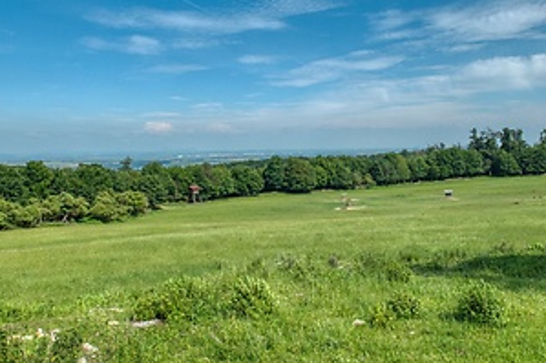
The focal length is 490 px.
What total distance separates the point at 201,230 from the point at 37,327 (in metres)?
36.5

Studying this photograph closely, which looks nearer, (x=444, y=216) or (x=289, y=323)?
(x=289, y=323)

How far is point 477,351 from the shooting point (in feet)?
29.3

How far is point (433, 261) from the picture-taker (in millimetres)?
20244

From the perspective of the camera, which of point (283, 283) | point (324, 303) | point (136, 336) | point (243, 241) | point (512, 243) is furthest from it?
point (243, 241)

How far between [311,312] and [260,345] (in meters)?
2.56

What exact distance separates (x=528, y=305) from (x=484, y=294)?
159 centimetres

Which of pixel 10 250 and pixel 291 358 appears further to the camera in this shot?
pixel 10 250

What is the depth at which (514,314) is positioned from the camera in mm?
10626

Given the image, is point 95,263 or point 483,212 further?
point 483,212

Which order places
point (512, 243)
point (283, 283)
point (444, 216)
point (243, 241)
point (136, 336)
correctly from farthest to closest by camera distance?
point (444, 216) > point (243, 241) > point (512, 243) > point (283, 283) > point (136, 336)

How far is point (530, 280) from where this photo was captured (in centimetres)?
1483

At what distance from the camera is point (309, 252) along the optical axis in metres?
28.5

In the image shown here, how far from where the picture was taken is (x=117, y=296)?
54.4 feet

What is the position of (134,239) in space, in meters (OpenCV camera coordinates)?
(-11.14, 4.90, 41.95)

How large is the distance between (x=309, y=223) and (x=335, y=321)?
130ft

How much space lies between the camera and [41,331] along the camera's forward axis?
12095 mm

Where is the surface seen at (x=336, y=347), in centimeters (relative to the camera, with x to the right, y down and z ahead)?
(136, 341, 989)

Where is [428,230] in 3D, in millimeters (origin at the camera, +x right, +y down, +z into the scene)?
(12231, 3915, 36680)

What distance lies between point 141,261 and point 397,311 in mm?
20314

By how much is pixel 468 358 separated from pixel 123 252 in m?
28.5

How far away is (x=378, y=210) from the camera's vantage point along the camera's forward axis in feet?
217

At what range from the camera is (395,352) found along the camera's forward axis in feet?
30.3
